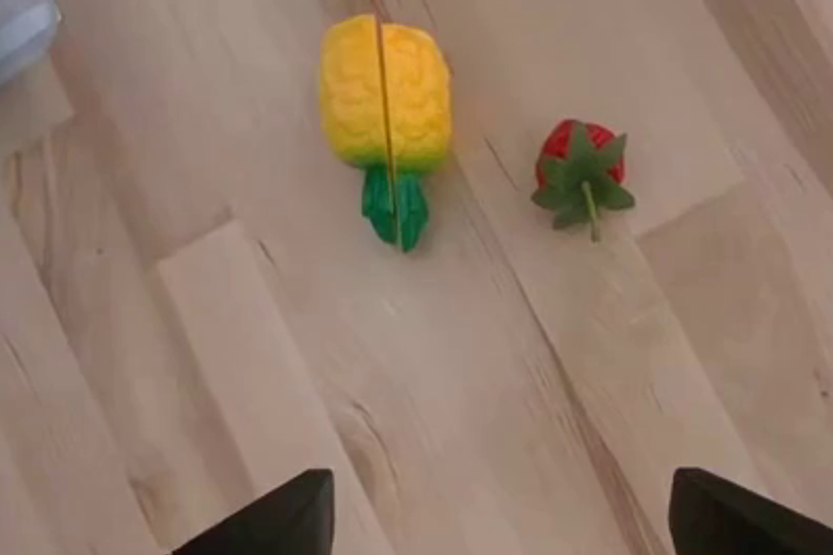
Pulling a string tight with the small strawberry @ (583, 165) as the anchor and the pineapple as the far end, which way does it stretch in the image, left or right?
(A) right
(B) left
B
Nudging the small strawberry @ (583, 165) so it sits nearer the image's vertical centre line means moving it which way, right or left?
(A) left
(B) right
A
